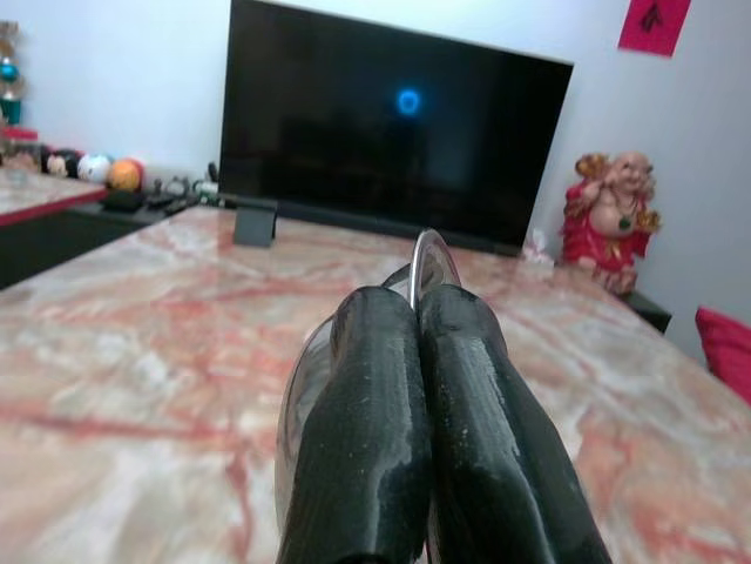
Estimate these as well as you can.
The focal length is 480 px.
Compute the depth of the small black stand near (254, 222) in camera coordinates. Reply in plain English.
Measured from the camera, the small black stand near (254, 222) is 82.2 centimetres away.

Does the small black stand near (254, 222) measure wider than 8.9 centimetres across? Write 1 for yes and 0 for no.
0

